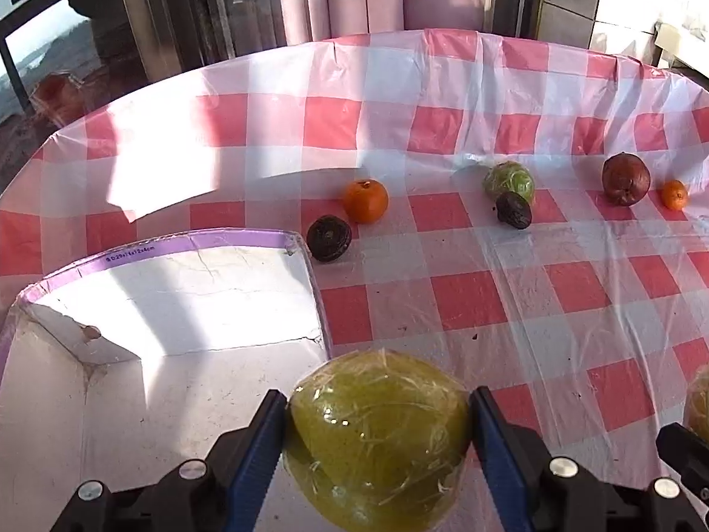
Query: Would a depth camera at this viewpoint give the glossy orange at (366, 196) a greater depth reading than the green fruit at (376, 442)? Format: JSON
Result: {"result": "yes"}
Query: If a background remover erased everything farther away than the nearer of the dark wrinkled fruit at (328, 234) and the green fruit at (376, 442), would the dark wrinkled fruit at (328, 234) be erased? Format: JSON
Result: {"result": "yes"}
